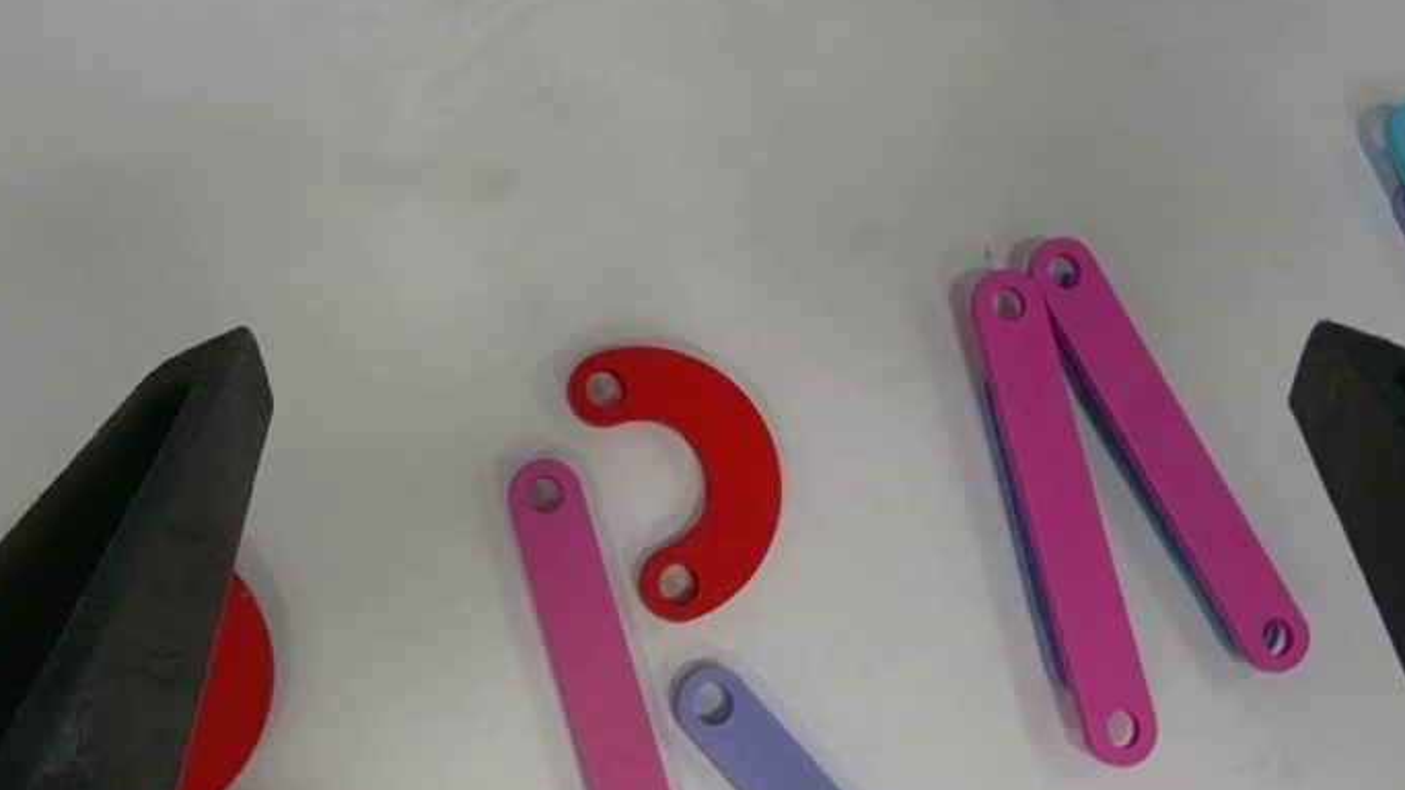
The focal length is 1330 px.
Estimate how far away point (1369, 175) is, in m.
0.395
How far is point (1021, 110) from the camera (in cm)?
37.2
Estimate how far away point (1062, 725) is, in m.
0.342
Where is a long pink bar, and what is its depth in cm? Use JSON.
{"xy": [1025, 377], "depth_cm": 34.4}
